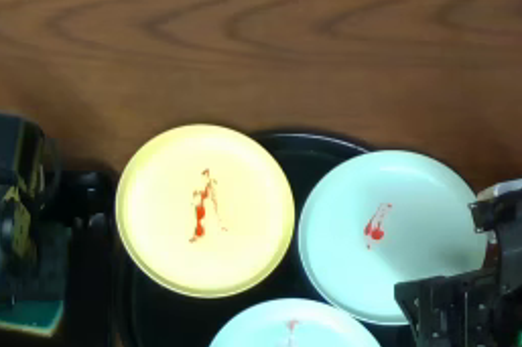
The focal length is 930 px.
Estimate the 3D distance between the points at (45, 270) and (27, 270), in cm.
3.8
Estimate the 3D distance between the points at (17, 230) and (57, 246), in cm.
15.6
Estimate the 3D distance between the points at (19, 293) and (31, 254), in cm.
5.6
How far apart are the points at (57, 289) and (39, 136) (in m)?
0.143
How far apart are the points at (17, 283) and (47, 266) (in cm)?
3.9
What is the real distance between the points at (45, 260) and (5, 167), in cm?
13.4
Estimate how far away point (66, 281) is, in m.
0.826
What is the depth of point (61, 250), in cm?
83.1
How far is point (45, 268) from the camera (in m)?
0.829
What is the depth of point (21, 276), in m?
0.791
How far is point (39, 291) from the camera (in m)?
0.826
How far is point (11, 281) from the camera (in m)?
0.785
